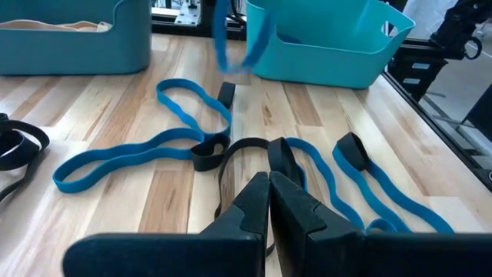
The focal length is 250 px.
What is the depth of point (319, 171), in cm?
29.7
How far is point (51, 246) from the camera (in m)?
0.20
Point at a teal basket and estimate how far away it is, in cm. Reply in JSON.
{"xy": [332, 49], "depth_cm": 39.8}
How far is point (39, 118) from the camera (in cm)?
31.1
